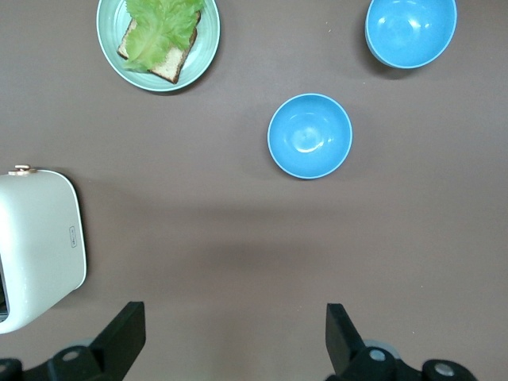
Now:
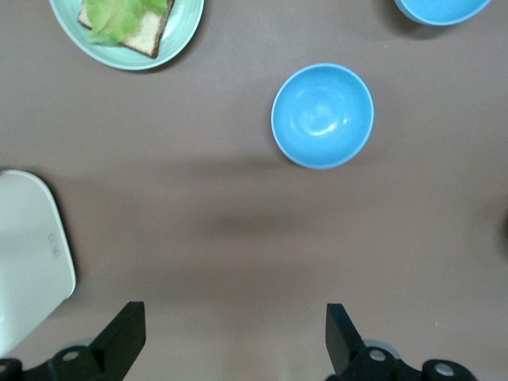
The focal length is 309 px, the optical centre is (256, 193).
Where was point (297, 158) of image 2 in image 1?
[288, 169]
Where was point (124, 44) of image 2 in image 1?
[151, 71]
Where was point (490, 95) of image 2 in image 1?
[451, 126]
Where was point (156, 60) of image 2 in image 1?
[176, 85]
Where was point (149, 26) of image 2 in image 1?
[173, 58]
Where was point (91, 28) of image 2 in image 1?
[127, 58]
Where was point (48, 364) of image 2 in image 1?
on the gripper
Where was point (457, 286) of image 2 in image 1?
[431, 296]
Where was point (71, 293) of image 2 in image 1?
[81, 284]
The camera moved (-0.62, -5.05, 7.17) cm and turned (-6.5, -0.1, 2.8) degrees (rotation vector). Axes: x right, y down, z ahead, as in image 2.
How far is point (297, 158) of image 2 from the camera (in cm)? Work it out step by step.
Same point in image 1: (288, 169)
Lens distortion: small
Corrected for the turn = (288, 169) rotated by (6.5, 0.1, -2.8) degrees = (287, 132)
Shift in y = 132 - 158 = -26 px
Pixels from centre = 132 - 193 = -61 px
Depth = (focal length * move down - pixels from centre * move ahead) / shift = (309 * (-5.05) - (-61) * 7.17) / (-26) = (-1560.45 - (-437.37)) / (-26) = -1123.08 / (-26) = 43.2 cm
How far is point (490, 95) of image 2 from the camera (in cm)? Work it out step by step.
Same point in image 1: (451, 126)
Lens distortion: small
Corrected for the turn = (451, 126) rotated by (6.5, 0.1, -2.8) degrees = (454, 78)
Shift in x = 454 - 490 = -36 px
Pixels from centre = 454 - 256 = 198 px
Depth = (focal length * move right - pixels from centre * move ahead) / shift = (309 * (-0.62) - 198 * 7.17) / (-36) = (-191.58 - 1419.66) / (-36) = -1611.24 / (-36) = 44.8 cm
